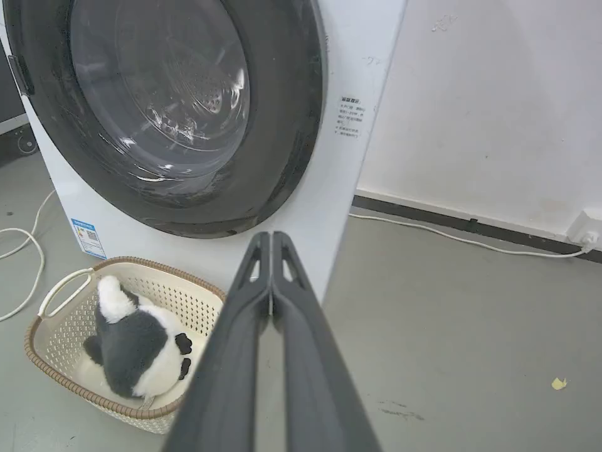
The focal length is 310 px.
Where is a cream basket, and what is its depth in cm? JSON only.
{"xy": [60, 328], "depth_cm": 52.8}
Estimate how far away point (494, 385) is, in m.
0.585
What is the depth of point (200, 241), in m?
0.587
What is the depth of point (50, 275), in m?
0.740
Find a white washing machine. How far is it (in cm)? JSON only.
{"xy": [202, 99], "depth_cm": 46.5}
